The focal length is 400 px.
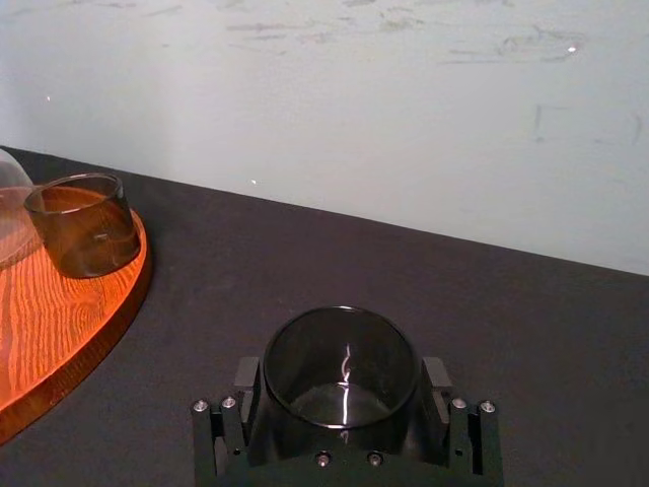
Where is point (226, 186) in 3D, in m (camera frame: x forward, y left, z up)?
(0.444, 0.111, 0.071)

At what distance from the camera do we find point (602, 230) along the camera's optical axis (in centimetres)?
31.0

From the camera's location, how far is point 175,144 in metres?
0.44

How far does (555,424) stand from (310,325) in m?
0.14

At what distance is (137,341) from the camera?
0.26 meters

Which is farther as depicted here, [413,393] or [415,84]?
[415,84]

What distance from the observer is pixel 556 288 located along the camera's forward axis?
0.958ft

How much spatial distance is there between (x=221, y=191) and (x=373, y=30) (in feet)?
0.75

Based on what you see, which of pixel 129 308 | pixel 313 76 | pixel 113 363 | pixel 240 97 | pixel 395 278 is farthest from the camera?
pixel 240 97

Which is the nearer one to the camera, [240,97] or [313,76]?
[313,76]

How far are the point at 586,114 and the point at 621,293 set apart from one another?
5.15 inches

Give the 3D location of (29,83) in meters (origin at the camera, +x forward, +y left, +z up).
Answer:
(0.491, 0.368, 0.206)

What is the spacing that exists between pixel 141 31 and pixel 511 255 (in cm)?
40.4

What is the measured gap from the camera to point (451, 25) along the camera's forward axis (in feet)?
0.93

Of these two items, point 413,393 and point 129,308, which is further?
point 129,308

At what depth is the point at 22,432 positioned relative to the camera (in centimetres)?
20.4

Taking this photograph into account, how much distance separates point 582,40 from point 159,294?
1.107 ft

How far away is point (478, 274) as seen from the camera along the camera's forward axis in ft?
1.01

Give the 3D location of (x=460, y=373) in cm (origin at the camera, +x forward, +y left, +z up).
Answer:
(23.1, -7.8, -7.2)

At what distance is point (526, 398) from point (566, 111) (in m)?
0.20

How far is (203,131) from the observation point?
1.373ft

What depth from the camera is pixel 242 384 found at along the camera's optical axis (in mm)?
160

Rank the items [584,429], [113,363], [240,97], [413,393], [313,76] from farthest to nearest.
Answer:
1. [240,97]
2. [313,76]
3. [113,363]
4. [584,429]
5. [413,393]
